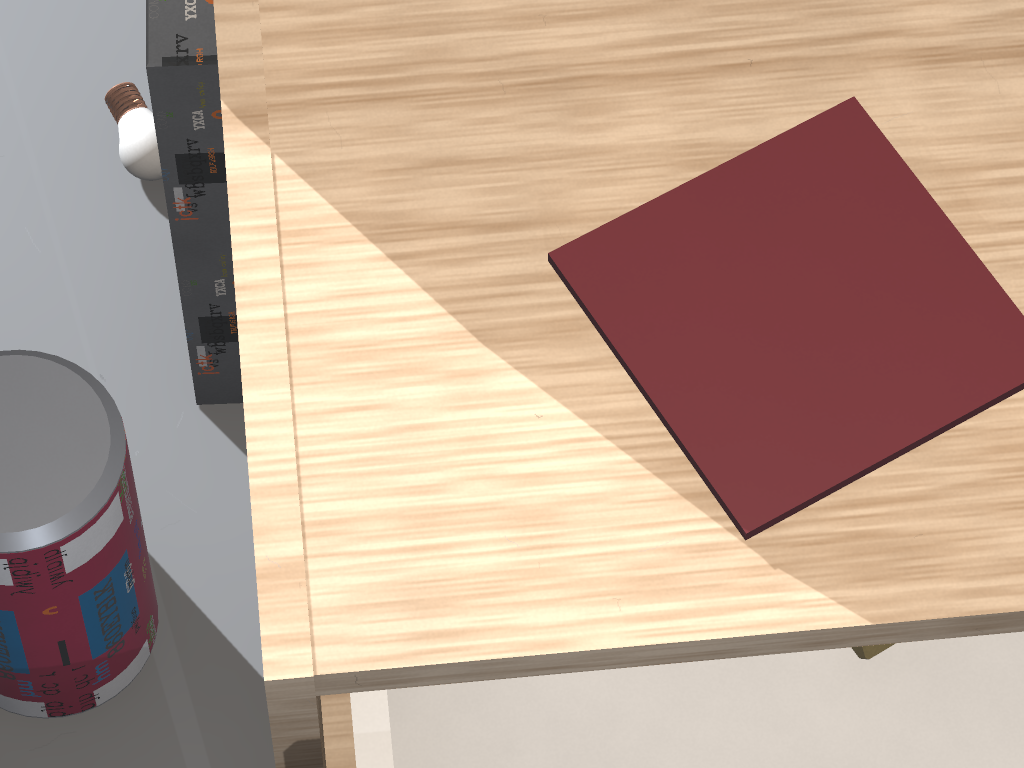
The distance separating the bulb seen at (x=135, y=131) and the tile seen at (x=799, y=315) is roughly 18.5 inches.
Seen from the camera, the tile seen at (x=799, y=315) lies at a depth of 31.9 inches.
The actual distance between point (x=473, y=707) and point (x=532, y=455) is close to 4.4 inches.
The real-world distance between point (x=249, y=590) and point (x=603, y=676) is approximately 11.8 inches.
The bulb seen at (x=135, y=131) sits 48.7 inches from the camera.
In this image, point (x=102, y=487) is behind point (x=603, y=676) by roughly 6.4 inches.
